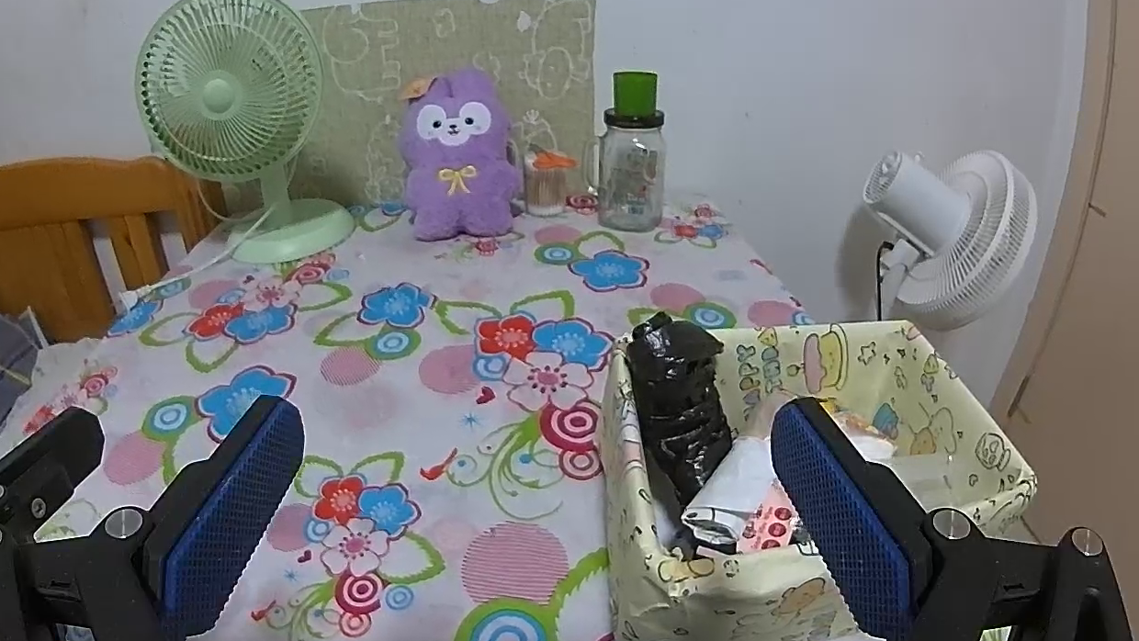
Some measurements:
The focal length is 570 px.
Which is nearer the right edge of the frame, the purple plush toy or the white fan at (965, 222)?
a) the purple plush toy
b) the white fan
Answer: b) the white fan
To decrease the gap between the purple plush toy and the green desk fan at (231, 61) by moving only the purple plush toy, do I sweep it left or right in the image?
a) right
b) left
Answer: b) left
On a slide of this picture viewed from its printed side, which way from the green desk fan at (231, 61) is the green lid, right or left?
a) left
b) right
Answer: b) right
